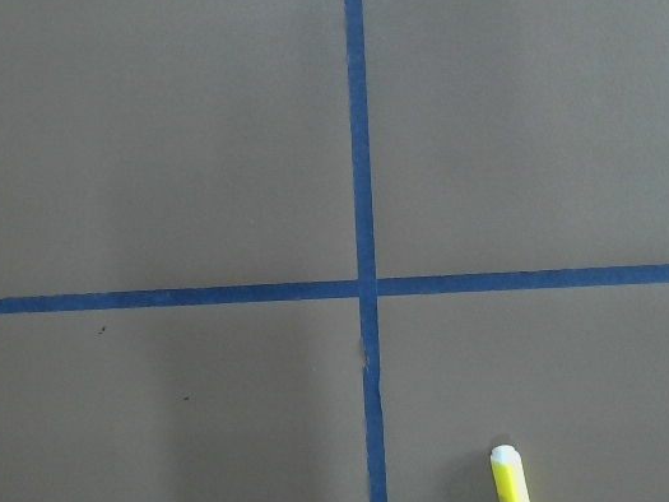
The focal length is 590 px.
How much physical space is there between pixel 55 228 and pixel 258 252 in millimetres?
125

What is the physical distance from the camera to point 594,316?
329 mm

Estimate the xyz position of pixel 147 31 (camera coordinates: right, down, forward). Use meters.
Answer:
(-0.111, -0.130, 0.344)

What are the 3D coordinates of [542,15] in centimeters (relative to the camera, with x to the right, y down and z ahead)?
(11.5, -13.0, 33.0)

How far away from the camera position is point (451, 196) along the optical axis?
0.33 m

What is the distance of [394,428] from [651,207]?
0.612 feet

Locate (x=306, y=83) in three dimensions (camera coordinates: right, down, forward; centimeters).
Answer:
(-1.6, -9.7, 33.8)

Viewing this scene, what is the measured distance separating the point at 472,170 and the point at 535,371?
0.384 ft

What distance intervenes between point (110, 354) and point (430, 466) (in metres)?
0.20

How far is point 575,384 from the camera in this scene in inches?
13.00

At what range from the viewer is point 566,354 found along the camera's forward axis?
331mm

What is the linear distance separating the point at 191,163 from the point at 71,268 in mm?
96

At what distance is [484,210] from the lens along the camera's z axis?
333mm

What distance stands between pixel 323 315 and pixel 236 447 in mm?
93

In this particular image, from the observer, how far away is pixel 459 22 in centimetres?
33.3

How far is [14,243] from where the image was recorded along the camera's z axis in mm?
350

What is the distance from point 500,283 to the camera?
0.33 metres

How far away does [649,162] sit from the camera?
327 mm
